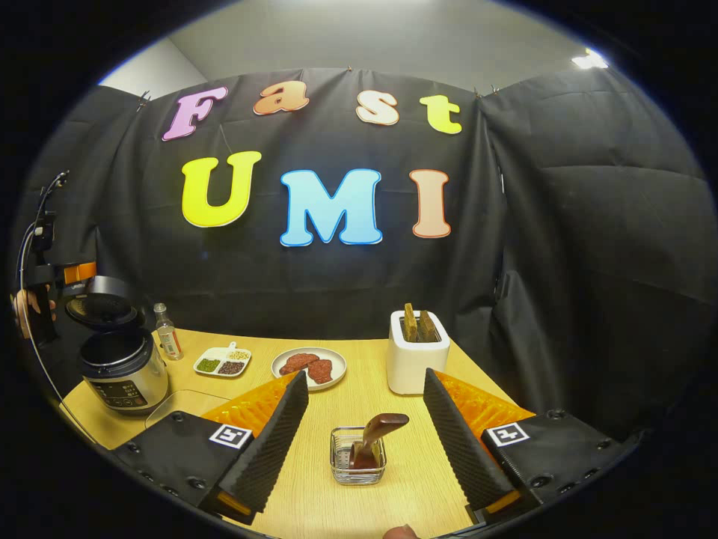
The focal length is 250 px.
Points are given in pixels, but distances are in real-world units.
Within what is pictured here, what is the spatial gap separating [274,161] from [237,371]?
2.745 feet

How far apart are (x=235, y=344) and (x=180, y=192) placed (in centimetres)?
71.8

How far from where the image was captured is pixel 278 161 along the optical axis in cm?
81.4

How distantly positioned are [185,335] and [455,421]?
100.5cm

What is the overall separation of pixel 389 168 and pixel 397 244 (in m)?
0.36

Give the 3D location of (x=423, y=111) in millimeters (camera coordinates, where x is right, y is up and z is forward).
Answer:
(306, 876, 897)

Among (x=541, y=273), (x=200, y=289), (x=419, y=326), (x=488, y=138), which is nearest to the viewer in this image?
(x=419, y=326)

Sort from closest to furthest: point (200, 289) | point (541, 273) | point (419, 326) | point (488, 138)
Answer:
point (419, 326) → point (541, 273) → point (200, 289) → point (488, 138)

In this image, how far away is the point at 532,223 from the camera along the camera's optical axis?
0.74 m

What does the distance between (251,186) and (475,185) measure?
949 mm

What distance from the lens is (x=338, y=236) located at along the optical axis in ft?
2.95

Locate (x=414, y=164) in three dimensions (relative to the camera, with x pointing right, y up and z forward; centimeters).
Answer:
(23.3, 50.9, 91.8)

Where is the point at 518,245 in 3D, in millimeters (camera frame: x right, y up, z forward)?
(651, 117, 825)

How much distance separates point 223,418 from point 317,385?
50.4cm

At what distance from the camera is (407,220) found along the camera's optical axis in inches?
36.88

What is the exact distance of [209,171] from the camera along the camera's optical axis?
2.454 feet

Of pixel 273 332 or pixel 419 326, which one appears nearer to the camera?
pixel 419 326

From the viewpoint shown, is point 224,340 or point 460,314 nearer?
point 224,340

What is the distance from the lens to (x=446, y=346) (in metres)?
0.46

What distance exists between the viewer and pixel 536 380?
621 mm

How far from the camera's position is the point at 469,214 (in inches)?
37.83

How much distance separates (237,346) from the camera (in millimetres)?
713

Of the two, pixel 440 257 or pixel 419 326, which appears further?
pixel 440 257
